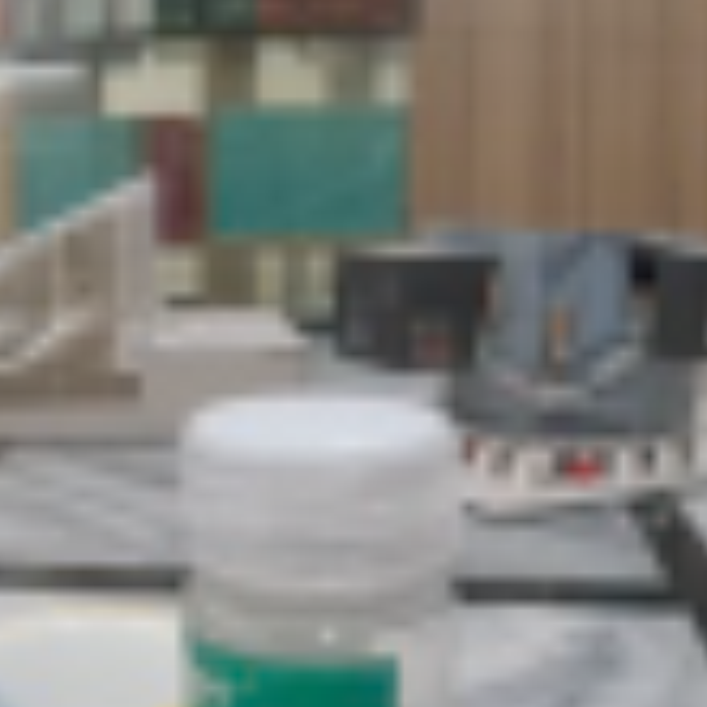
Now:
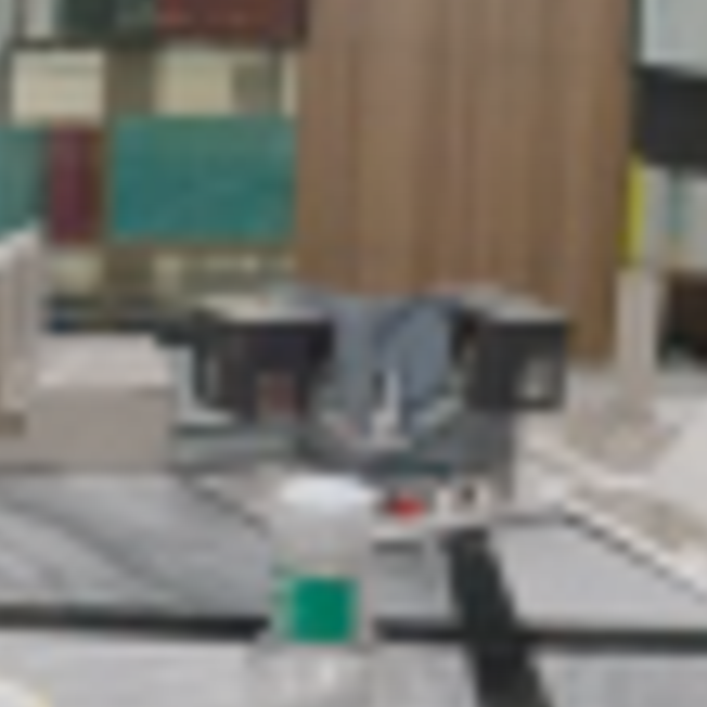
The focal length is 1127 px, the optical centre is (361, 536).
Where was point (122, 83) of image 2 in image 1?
[222, 75]
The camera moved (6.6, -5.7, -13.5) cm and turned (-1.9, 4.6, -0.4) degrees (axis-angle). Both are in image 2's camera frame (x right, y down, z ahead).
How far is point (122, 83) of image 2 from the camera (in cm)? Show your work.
Same point in image 1: (222, 75)
Lens distortion: too large to triangulate
Estimated depth ~ 243.9 cm
